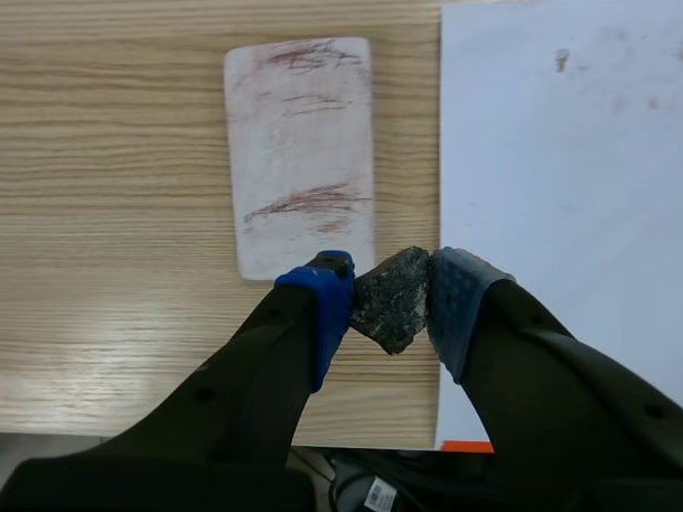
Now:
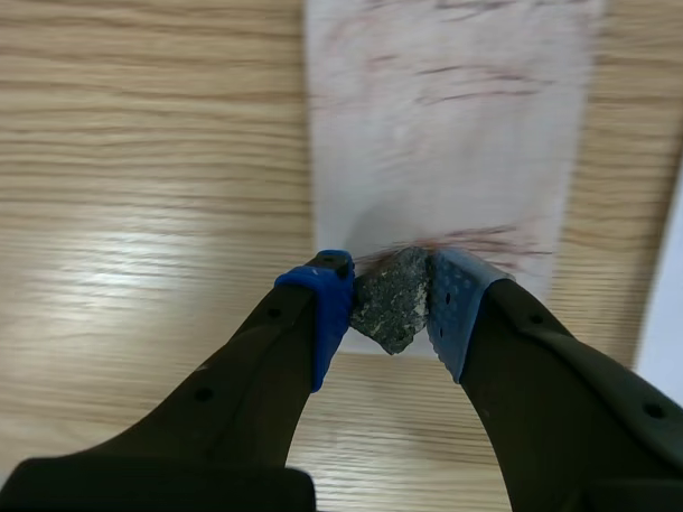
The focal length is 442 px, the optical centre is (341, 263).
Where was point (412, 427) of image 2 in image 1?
hidden
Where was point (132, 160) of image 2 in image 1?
[124, 165]
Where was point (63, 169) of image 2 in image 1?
[79, 173]
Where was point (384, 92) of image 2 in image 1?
[266, 111]
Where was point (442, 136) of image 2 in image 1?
[299, 133]
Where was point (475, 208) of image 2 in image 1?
[322, 174]
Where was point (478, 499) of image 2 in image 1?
[368, 416]
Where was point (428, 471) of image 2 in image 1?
[328, 392]
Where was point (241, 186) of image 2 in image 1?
[191, 178]
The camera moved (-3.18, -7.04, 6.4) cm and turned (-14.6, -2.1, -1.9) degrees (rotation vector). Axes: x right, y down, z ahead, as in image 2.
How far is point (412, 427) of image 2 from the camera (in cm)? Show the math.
Same point in image 1: hidden, so can't triangulate
Depth: about 15.5 cm
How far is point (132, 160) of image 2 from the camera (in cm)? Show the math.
Same point in image 1: (124, 165)
Lens distortion: small
Corrected for the turn = (124, 165) rotated by (14.6, 2.1, 1.9) degrees = (129, 32)
Parallax in y = 32 - 160 = -128 px
Pixels from centre = 32 - 263 = -231 px
Depth = (focal length * move down - pixels from centre * move ahead) / parallax = (442 * (-7.04) - (-231) * 6.4) / (-128) = (-3111.68 - (-1478.4)) / (-128) = -1633.28 / (-128) = 12.8 cm
